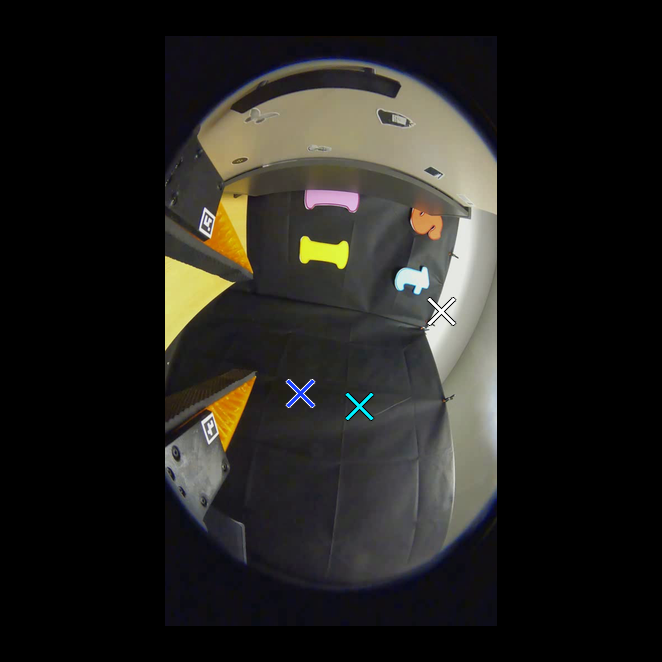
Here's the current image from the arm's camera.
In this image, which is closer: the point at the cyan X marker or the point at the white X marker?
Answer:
point at the cyan X marker
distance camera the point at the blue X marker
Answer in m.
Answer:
0.696
